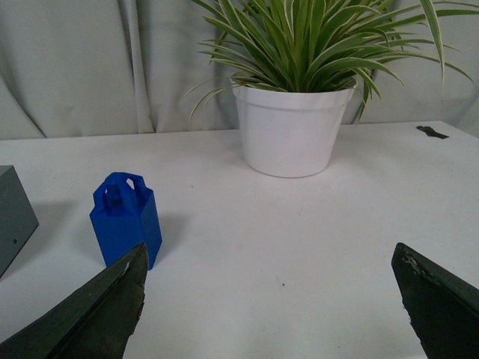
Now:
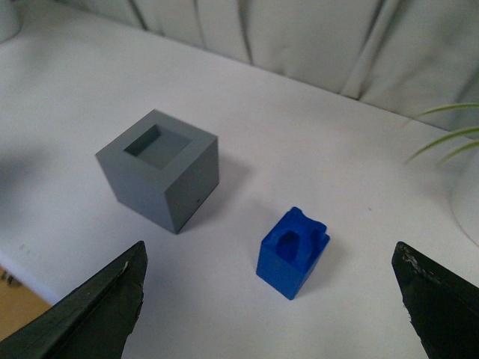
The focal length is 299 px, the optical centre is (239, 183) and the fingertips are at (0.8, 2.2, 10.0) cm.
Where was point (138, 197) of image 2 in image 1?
out of view
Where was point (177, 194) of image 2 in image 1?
out of view
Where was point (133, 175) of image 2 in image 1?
out of view
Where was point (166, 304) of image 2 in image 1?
out of view
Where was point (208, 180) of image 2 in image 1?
[20, 215]
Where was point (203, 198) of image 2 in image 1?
[23, 240]
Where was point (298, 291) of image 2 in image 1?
[155, 258]
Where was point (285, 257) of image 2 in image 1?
[117, 214]
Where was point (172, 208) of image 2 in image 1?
out of view
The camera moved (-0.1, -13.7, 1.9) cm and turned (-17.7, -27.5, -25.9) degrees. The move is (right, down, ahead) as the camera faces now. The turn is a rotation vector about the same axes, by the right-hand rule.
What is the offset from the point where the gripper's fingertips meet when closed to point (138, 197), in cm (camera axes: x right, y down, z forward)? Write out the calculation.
Same point in image 1: out of view, so can't triangulate
Estimated depth ≈ 31.4 cm
Right of the camera ≈ -10.7 cm
Down from the camera ≈ 1.6 cm
From the fingertips = (right, down, depth) - fingertips = (-10.7, 1.6, 31.4) - (0.8, 2.2, 10.0) = (-11.5, -0.6, 21.4) cm
Between the fingers? no
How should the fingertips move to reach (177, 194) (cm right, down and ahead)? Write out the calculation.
Same point in image 1: out of view, so can't triangulate
Estimated depth ≈ 29.3 cm
Right of the camera ≈ -6.2 cm
Down from the camera ≈ 1.2 cm
From the fingertips = (right, down, depth) - fingertips = (-6.2, 1.2, 29.3) - (0.8, 2.2, 10.0) = (-7.0, -1.0, 19.3) cm
Between the fingers? no
